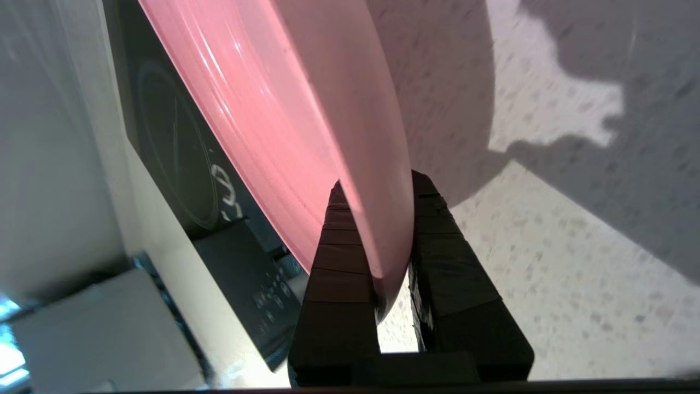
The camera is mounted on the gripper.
[INFO] depth of the surface at (435, 164): 16.4 cm
